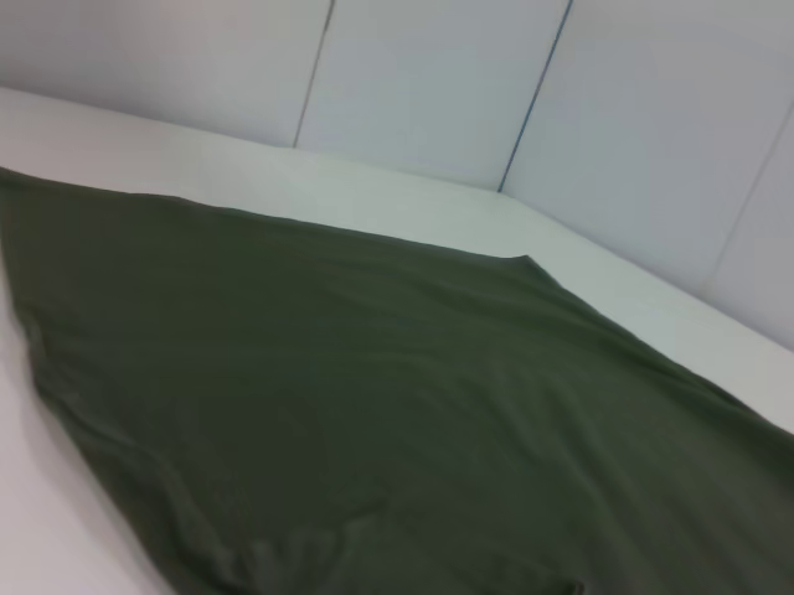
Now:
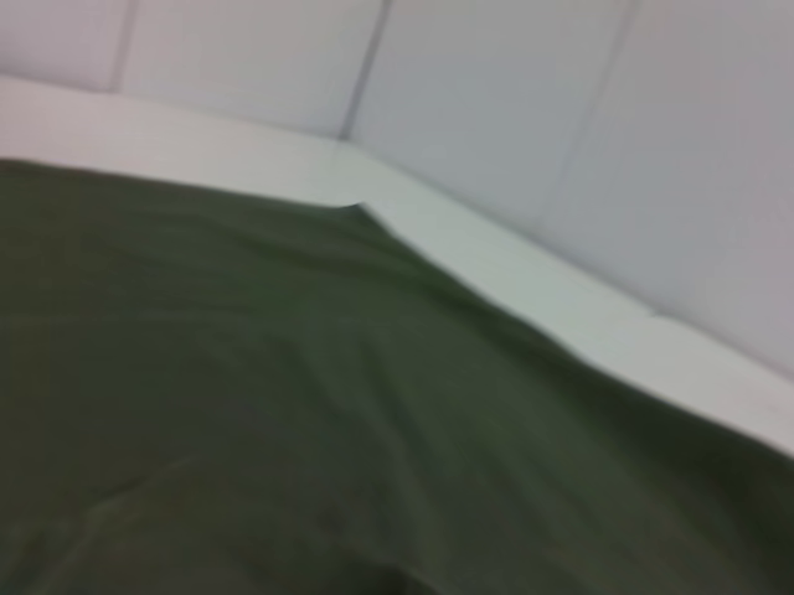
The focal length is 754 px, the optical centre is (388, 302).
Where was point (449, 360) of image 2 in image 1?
[634, 414]
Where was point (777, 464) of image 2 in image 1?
out of view
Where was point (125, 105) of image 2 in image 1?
[308, 160]
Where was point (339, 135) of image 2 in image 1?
[497, 189]
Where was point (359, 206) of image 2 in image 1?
[526, 257]
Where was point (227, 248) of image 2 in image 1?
[413, 295]
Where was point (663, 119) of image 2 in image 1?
out of view
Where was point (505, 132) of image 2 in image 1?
[670, 187]
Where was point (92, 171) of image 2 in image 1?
[292, 221]
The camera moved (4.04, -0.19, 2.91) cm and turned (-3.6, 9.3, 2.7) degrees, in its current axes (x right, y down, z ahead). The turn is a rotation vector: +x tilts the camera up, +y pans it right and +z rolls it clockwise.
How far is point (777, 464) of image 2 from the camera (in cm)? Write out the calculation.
Match in image 1: out of view, so can't triangulate
Depth by eye ~ 42.0 cm
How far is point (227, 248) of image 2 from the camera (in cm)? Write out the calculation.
Match in image 1: (413, 295)
Lens distortion: small
Corrected for the turn = (413, 295) rotated by (3.6, -9.3, -2.7) degrees = (288, 249)
Disparity in x = 288 - 227 = 61 px
Pixels from centre = 288 - 388 = -100 px
Depth = (focal length * move right - pixels from centre * move ahead) / disparity = (754 * 4.04 - (-100) * 2.91) / 61 = (3046.16 - (-291)) / 61 = 3337.16 / 61 = 54.7 cm
